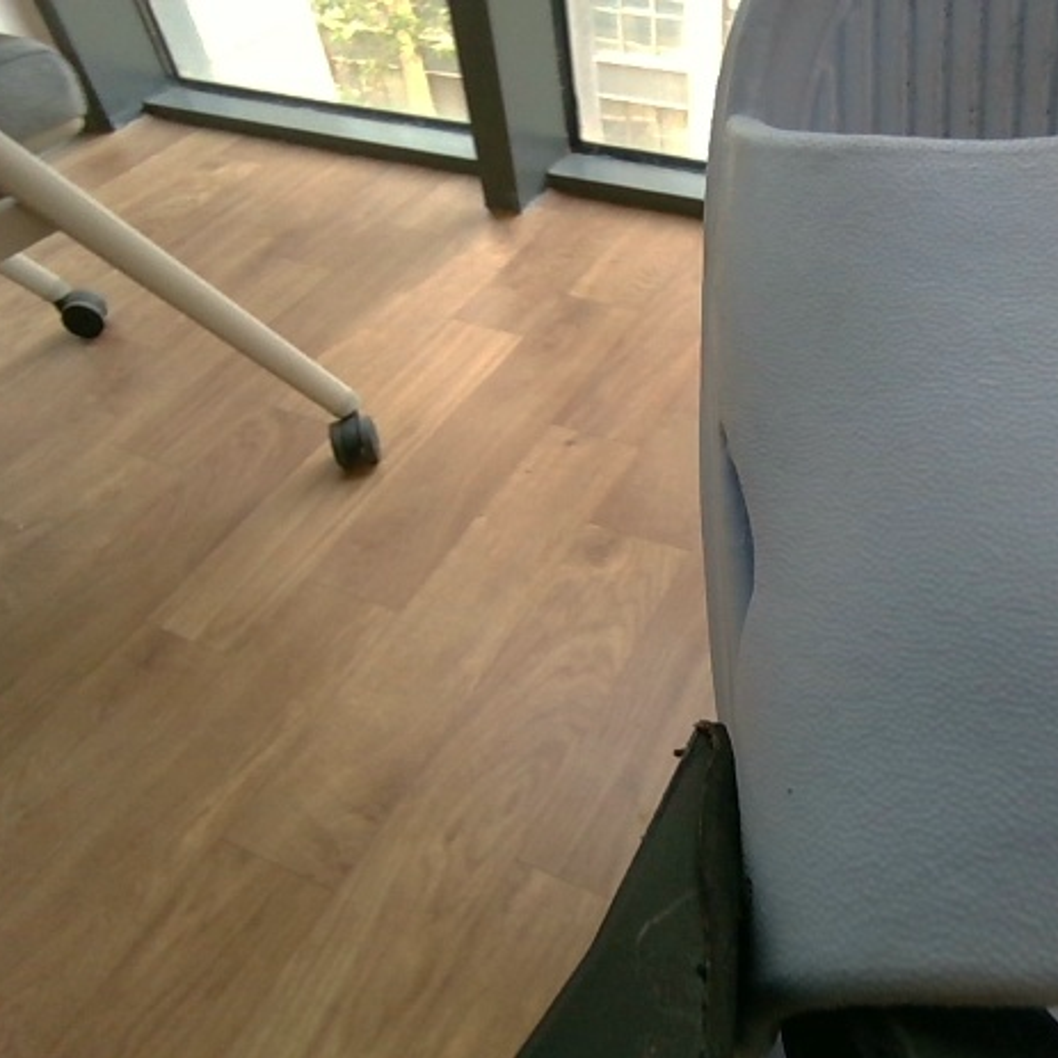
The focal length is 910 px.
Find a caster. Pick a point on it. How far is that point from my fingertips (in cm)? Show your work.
Where the fingertips would meet: pixel (742, 751), depth ~ 10.2 cm
Caster: pixel (350, 437), depth ~ 93.3 cm
Ahead = object depth - fingertip depth = 93.3 - 10.2 = 83.1 cm
Right of the fingertips ~ -32.9 cm
Down from the fingertips ~ -14.7 cm
Distance = sqrt(ahead**2 + right**2 + down**2) = sqrt(83.1**2 + (-32.9)**2 + (-14.7)**2) = 90.6 cm
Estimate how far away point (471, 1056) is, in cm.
56.3
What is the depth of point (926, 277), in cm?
7.6
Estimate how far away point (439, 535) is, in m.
0.872
